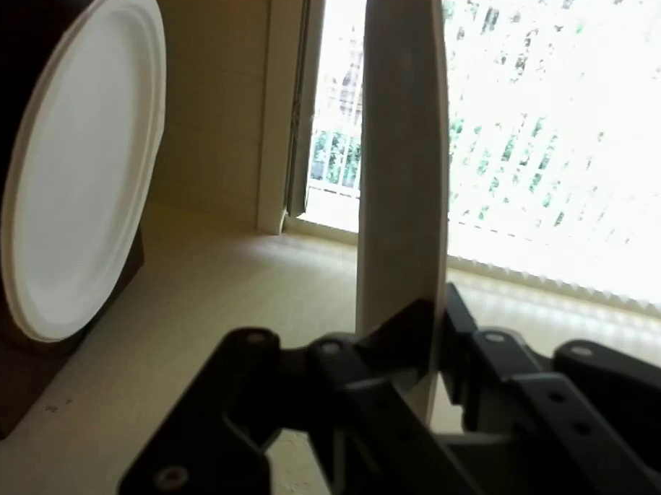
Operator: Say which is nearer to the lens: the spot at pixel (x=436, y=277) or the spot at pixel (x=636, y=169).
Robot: The spot at pixel (x=436, y=277) is closer.
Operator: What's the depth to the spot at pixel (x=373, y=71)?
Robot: 0.158 m from the camera.
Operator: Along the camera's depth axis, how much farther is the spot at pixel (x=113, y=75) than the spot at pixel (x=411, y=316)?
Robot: Close to 0.238 m.
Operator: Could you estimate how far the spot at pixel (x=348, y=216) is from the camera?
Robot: 0.705 m.
